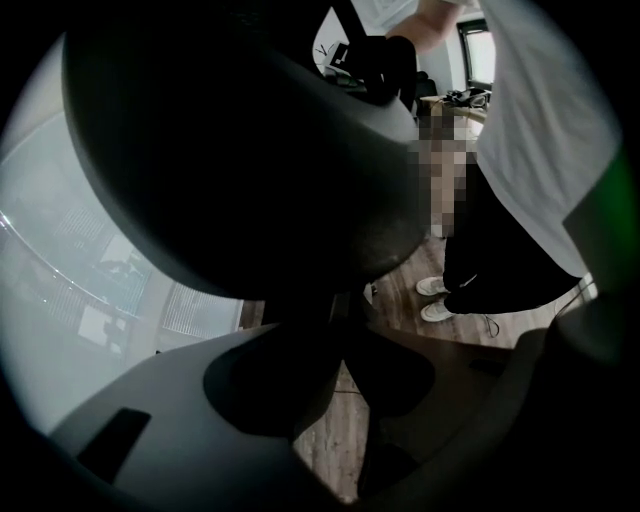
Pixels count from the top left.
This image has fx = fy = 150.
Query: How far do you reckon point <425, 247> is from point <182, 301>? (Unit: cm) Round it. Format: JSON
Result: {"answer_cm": 195}
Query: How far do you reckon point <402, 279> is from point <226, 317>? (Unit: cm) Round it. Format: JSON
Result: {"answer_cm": 155}
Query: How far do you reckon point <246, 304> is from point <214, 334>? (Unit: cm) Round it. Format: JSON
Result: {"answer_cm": 44}
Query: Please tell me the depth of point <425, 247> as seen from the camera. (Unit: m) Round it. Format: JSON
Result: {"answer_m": 1.04}
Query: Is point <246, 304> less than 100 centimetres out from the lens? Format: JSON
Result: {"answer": false}
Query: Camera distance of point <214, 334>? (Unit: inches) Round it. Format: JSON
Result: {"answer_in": 42}
